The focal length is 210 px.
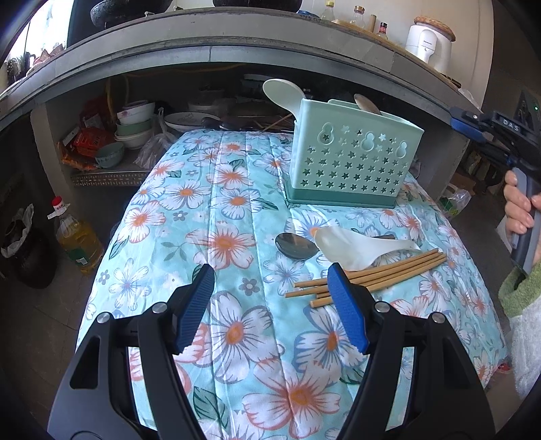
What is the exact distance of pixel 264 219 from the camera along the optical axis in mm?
246

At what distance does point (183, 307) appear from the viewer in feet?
0.24

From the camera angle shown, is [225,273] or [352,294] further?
[225,273]

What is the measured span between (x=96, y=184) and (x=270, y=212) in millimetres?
652

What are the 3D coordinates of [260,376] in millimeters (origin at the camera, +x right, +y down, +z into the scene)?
(-8, 114, 114)

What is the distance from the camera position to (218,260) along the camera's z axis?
0.627ft

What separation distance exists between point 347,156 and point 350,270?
0.470 feet

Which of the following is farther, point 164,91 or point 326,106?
point 164,91

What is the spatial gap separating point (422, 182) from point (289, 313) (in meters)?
0.77

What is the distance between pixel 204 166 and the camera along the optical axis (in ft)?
1.01

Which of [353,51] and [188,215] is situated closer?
[188,215]

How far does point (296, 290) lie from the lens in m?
0.18

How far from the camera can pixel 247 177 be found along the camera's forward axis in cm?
30.6

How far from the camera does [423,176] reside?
0.63 metres

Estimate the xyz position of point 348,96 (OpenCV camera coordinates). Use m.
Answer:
(0.270, -0.415, 0.608)

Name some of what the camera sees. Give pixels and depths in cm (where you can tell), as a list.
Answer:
- white ladle [352, 245]: 23.3 cm
- oil bottle [75, 236]
- flowered table [219, 202]: 25.4 cm
- mint green caddy [352, 162]: 25.4 cm
- metal spoon [367, 103]: 24.5 cm
- white paddle [280, 95]: 21.2 cm

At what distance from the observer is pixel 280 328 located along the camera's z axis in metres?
0.15

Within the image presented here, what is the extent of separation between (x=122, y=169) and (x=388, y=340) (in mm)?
704
